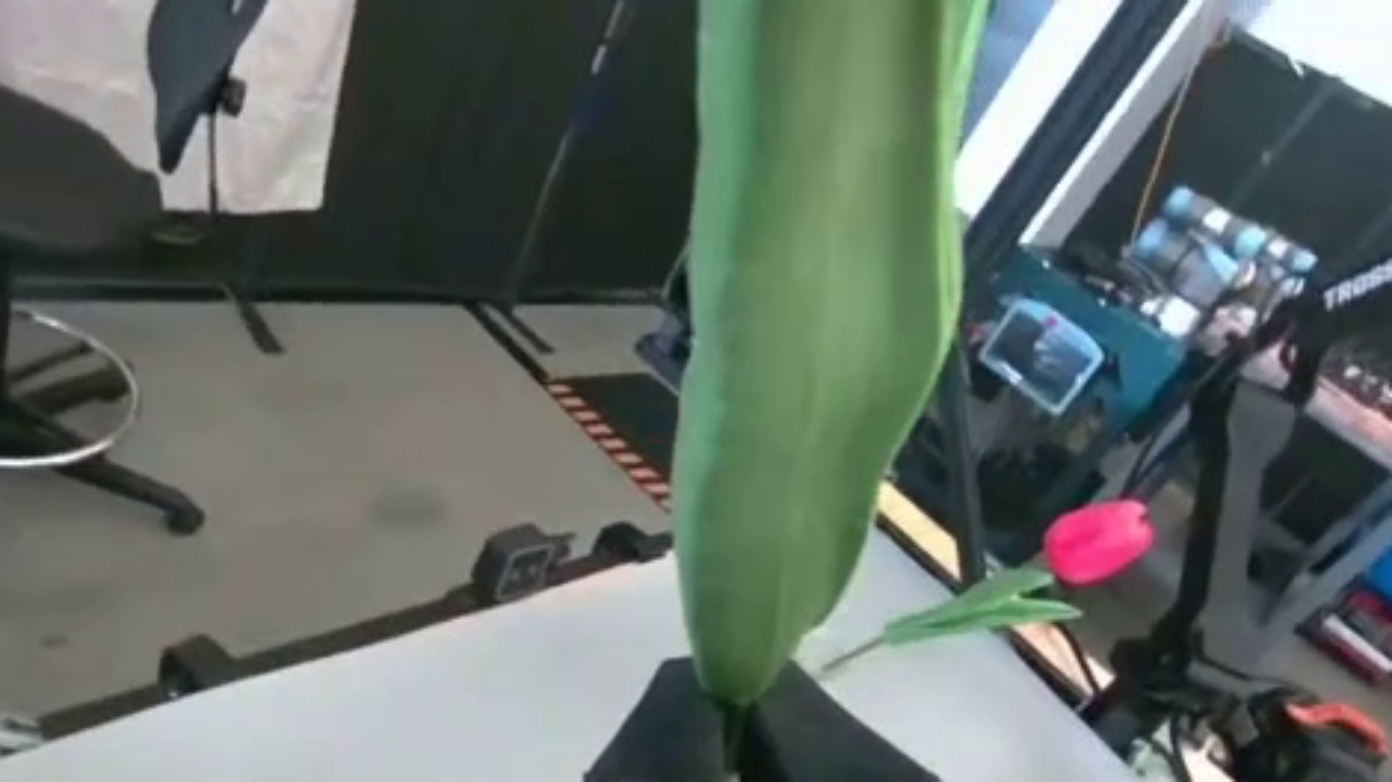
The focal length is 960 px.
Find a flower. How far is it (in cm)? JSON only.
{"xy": [1100, 537], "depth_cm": 44.0}
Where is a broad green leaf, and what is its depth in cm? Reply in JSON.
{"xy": [830, 72], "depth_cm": 8.2}
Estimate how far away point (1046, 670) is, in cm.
93.8
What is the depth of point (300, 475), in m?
2.00
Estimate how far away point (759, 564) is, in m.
0.10
